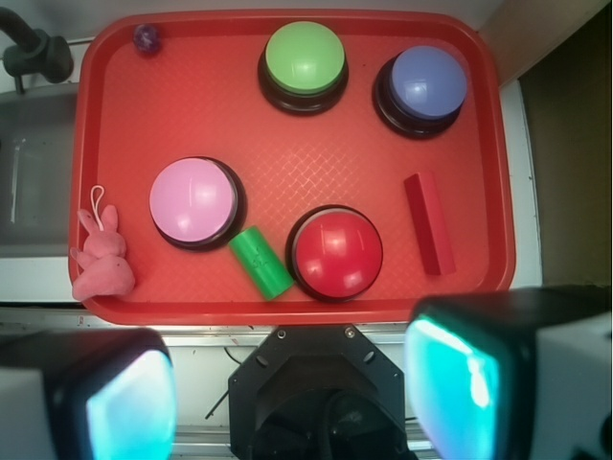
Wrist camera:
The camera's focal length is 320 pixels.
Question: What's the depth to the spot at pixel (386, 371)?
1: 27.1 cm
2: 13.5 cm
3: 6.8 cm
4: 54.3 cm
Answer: 1

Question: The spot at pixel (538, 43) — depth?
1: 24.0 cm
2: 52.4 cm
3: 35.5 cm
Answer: 1

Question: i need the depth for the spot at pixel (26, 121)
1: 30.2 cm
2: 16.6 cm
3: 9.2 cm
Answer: 1

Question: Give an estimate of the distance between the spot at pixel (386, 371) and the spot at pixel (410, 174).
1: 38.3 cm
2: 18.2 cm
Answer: 2

